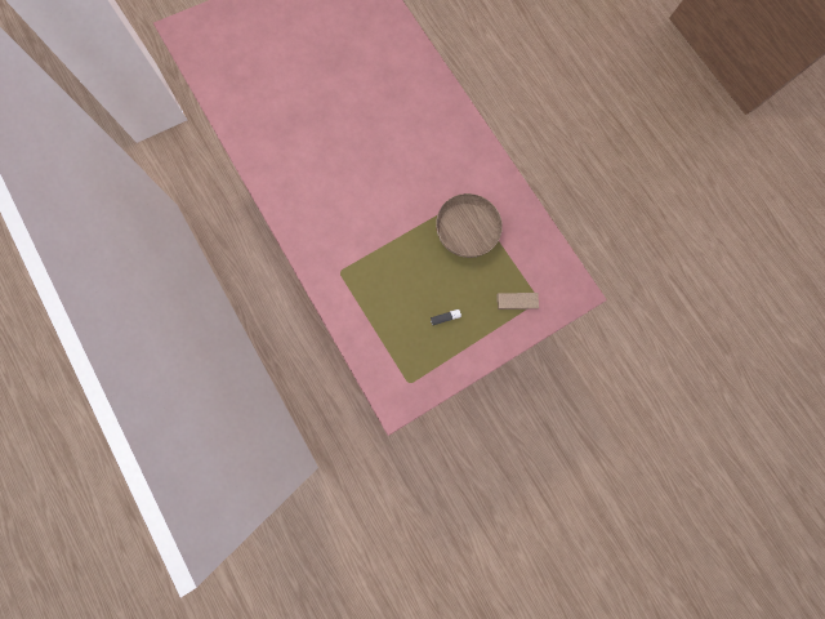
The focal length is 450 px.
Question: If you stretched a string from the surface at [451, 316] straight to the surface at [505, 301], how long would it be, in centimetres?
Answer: 13

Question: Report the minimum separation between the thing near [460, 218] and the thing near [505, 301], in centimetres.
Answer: 9

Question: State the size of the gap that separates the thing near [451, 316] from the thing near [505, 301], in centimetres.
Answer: 9

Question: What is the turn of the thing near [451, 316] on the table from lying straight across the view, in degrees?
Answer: 18

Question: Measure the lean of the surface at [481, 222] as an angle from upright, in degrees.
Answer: 90

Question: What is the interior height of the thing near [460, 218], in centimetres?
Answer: 3

